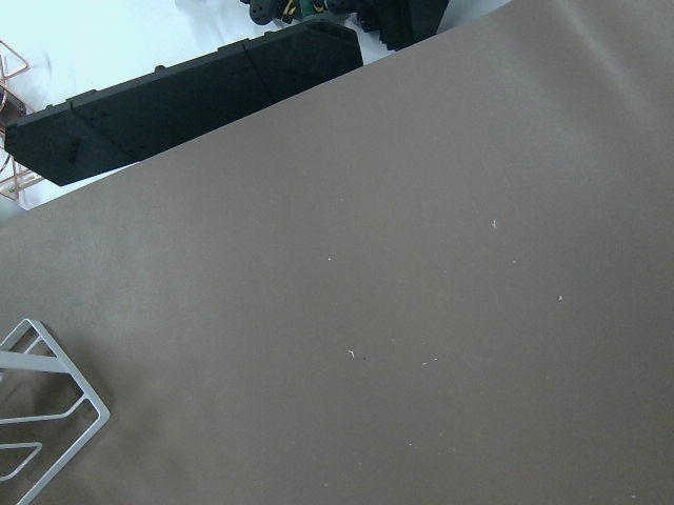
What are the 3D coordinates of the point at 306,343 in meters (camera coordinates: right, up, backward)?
(-0.027, -0.077, -0.426)

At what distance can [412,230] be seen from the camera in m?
0.437

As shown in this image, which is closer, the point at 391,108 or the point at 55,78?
the point at 391,108

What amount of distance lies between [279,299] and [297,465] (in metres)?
0.140

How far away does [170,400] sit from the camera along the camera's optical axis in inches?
17.10

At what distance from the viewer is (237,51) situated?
471 millimetres

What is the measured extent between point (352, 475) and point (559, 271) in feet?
0.772

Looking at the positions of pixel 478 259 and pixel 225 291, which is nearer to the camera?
pixel 478 259

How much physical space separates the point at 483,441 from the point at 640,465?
0.111 m

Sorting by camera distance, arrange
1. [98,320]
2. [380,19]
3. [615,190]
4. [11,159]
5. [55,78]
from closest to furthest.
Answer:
[615,190] < [98,320] < [380,19] < [11,159] < [55,78]

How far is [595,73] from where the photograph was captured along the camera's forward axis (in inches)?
17.58

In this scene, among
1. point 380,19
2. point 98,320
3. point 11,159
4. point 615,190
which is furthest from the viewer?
point 11,159

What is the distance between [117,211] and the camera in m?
0.502

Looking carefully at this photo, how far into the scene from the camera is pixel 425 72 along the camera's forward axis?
0.481 meters

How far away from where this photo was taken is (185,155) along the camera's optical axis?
50.6cm

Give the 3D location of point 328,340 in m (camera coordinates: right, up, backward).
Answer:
(-0.008, -0.074, -0.423)

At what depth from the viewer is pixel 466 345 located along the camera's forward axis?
40.0cm

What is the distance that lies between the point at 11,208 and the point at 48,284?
168 mm

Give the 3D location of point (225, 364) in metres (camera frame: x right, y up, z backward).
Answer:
(-0.099, -0.097, -0.434)

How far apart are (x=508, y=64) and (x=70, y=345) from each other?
19.58 inches

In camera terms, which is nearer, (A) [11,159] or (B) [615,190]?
(B) [615,190]

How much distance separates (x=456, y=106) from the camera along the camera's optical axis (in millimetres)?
464

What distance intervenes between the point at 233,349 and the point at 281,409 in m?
0.069
